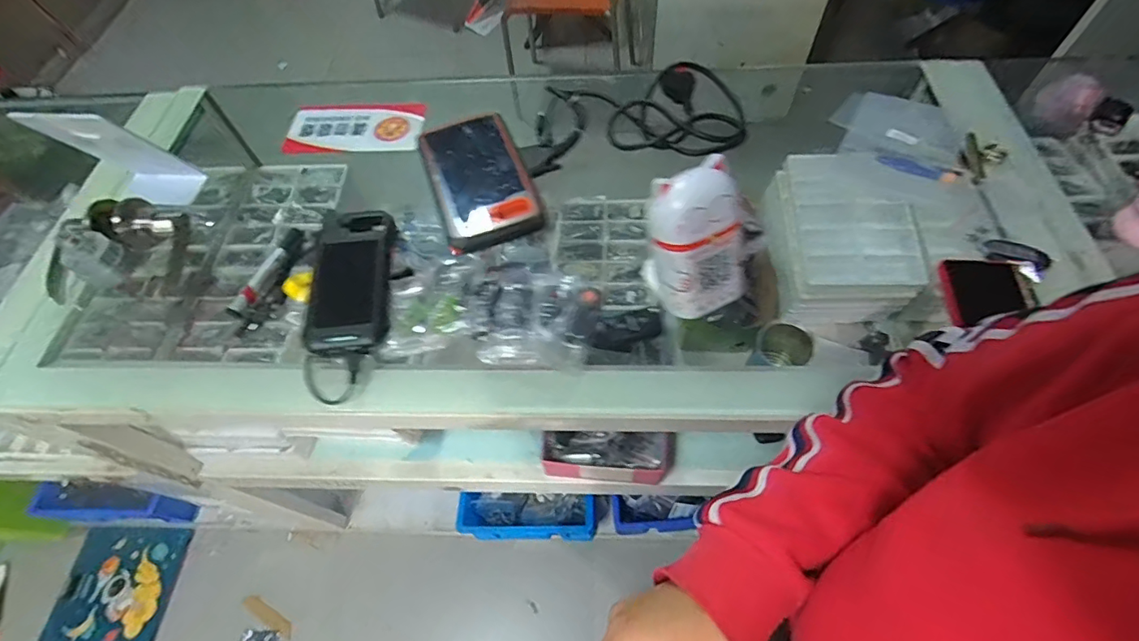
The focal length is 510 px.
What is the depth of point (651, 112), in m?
0.674
